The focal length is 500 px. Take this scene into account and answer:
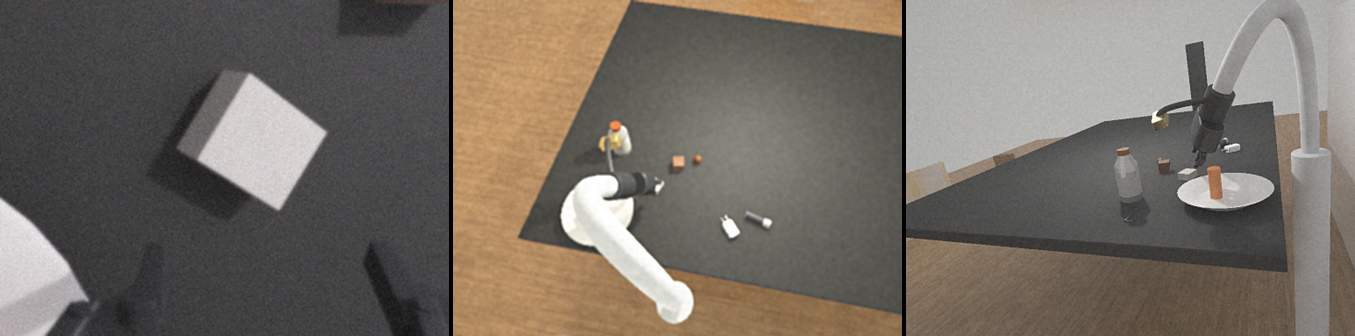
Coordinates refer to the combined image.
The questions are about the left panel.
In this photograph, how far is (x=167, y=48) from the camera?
0.176 metres

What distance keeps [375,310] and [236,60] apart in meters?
0.149

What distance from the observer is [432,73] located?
23.8 centimetres

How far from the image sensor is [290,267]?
0.227m

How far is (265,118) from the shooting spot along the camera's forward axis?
7.06 inches

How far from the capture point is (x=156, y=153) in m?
0.183

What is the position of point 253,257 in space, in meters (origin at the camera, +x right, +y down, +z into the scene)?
(0.012, 0.039, 0.216)

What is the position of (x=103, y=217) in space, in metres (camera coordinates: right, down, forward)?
(-0.044, 0.018, 0.180)

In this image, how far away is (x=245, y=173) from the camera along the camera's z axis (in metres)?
0.181

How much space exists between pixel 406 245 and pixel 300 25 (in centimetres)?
12.6

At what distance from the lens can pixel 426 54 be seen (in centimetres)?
23.3

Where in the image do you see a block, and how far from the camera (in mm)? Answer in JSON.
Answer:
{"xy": [252, 138], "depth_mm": 179}

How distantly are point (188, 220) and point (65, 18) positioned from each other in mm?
89

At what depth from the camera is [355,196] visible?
23.4 centimetres

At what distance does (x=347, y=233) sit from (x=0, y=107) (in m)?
0.161
